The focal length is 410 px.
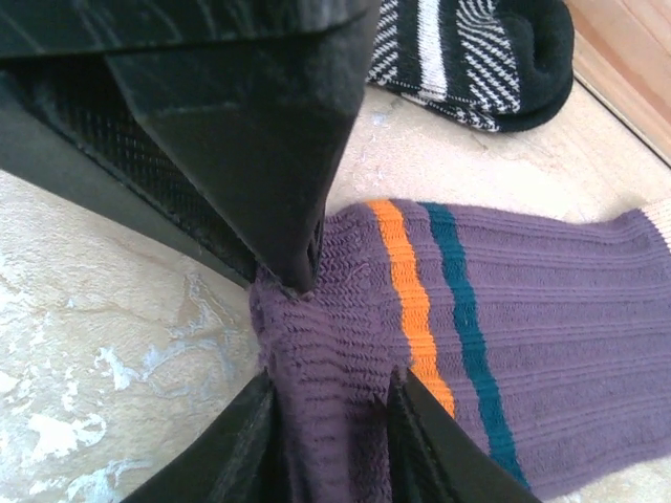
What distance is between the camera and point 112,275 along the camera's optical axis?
0.336 feet

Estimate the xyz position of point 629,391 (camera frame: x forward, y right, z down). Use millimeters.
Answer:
(137, 100, 48)

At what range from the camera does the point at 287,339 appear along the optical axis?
87mm

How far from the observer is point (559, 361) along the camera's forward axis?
0.13 meters

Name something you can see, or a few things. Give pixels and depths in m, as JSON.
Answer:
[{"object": "striped sock", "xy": [472, 53], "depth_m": 0.162}]

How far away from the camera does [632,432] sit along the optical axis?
132mm

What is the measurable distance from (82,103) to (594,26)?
22.4 cm

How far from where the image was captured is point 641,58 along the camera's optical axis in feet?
0.61

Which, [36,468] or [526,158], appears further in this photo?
[526,158]

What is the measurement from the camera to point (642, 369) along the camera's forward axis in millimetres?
143

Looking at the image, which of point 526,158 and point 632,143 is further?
point 632,143

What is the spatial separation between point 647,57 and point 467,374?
17.4 cm

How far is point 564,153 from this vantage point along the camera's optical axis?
18.4cm

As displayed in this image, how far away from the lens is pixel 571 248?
0.15m

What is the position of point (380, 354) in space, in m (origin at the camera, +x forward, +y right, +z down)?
(0.107, 0.012, 0.027)

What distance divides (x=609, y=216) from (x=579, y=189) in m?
0.02

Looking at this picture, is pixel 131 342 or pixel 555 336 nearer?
pixel 131 342

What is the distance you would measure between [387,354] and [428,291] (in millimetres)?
24
